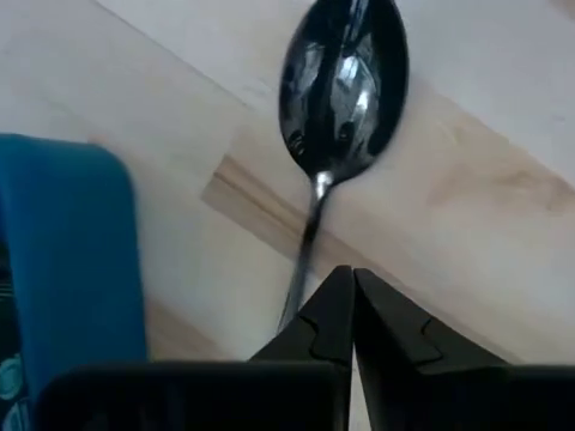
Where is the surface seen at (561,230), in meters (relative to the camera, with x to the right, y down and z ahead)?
(0.105, 0.006, 0.141)

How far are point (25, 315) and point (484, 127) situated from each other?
6.29 inches

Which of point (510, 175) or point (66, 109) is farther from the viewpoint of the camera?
point (66, 109)

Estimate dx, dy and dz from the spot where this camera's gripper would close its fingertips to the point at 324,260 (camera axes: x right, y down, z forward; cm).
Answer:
(-0.4, 0.0, 5.4)

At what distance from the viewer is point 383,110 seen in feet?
0.429

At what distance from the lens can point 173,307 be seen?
7.13 inches

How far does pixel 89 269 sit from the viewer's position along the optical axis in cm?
14.1

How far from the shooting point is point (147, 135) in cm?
16.5

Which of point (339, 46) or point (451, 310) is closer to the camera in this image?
point (339, 46)

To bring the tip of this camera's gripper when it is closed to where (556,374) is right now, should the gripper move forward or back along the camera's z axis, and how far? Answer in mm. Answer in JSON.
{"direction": "back", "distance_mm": 75}

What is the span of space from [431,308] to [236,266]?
8.5cm

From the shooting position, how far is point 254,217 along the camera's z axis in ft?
0.538

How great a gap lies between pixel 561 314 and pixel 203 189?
0.155 m

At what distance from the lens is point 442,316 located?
157 millimetres

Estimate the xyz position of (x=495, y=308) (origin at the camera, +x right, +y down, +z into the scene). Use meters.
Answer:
(0.085, 0.038, 0.152)

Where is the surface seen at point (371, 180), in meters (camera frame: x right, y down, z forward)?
(0.033, -0.014, 0.151)

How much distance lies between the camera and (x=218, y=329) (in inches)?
7.06

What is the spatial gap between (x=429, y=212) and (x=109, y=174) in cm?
12.6

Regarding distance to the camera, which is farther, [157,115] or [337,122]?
[157,115]

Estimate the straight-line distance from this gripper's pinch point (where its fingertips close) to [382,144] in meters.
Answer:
0.055

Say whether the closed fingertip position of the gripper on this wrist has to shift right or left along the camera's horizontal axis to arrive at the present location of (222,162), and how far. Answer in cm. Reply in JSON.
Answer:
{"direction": "left", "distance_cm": 4.5}

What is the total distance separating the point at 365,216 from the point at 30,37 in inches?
6.07

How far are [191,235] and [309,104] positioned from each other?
0.255ft

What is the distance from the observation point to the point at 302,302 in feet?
0.552

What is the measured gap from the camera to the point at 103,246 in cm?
14.9
